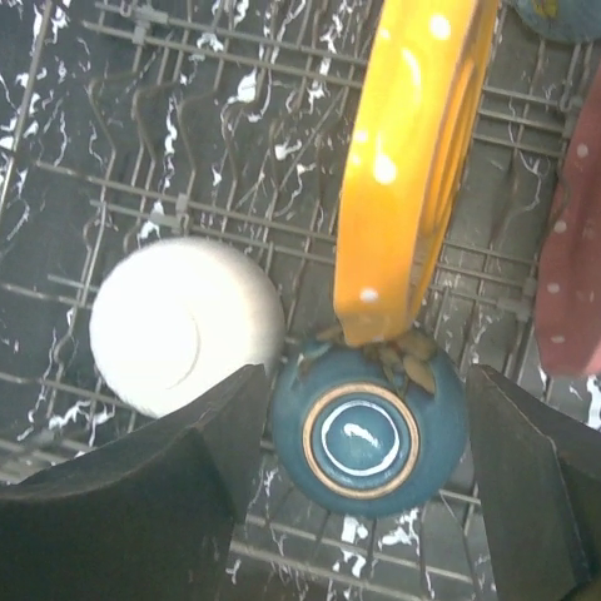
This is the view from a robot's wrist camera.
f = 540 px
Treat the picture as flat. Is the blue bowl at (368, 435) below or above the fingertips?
Below
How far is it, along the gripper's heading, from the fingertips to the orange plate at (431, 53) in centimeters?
8.3 cm
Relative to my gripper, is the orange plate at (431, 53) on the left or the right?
Right
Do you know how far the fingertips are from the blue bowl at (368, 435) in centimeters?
13.8 cm
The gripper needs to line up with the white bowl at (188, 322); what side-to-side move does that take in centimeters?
Left by 9.4 cm
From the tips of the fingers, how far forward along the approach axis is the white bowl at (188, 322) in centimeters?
9.8 cm
